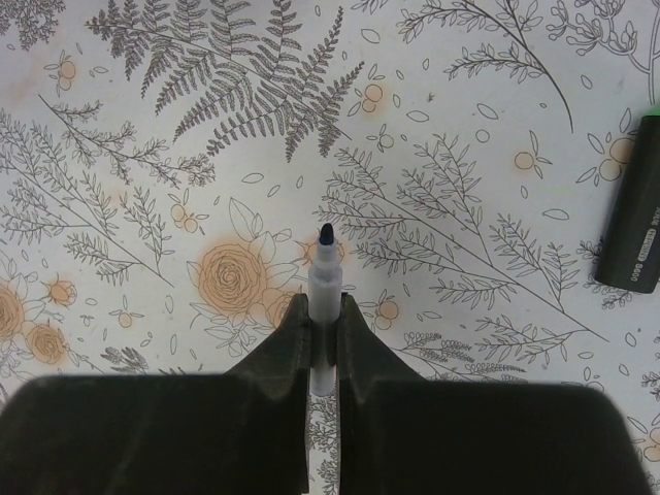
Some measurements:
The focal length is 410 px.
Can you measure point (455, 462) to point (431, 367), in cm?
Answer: 19.1 cm.
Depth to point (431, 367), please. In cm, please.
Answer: 21.1 cm.
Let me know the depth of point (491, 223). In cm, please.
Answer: 19.5 cm.
